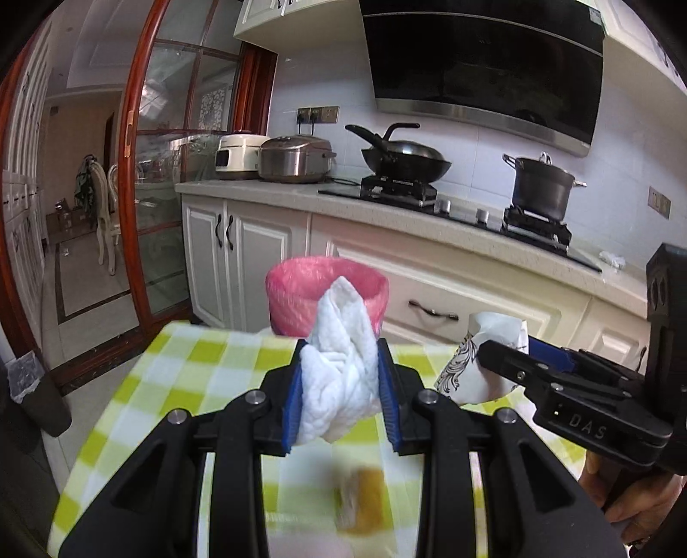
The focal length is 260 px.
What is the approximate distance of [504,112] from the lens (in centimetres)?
68.5

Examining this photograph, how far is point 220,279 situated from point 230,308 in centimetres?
13.4

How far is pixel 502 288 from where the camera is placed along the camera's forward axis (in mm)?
507

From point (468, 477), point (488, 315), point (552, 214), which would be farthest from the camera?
point (552, 214)

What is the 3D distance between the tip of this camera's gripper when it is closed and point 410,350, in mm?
345

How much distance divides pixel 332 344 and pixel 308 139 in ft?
3.401

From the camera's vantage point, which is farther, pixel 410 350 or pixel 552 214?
pixel 552 214

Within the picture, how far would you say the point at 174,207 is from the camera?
1.166m

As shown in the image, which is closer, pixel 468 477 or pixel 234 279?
pixel 468 477

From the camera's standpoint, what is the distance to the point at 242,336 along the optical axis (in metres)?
0.427

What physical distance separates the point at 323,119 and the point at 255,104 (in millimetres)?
501

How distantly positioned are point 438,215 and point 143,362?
2.179 feet

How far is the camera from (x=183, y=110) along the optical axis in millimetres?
969

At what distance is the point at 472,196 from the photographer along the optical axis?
965 mm

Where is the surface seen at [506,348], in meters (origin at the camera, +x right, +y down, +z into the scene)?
(0.100, 0.040, 0.137)

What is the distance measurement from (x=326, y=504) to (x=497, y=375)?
0.203 meters

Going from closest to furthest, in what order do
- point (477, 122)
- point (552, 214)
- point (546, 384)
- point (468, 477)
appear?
1. point (468, 477)
2. point (546, 384)
3. point (552, 214)
4. point (477, 122)

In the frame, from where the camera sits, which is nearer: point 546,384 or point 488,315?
point 546,384

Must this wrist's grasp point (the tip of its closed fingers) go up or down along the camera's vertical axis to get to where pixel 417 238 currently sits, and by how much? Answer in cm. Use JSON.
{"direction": "up", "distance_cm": 13.3}

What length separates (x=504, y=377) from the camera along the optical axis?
0.133 metres

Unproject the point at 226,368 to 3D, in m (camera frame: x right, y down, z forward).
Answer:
(-0.172, 0.127, 0.353)

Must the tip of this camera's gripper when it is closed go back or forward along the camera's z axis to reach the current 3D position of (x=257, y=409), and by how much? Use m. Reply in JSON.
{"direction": "back", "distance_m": 0.060}

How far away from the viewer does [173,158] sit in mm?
1048

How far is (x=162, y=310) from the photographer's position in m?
1.257

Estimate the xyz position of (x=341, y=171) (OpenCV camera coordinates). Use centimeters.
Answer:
(-0.4, -54.6, 121.7)

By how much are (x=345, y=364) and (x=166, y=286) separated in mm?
1516

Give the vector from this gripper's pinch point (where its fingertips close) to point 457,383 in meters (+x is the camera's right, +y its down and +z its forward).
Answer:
(0.079, 0.034, 0.029)
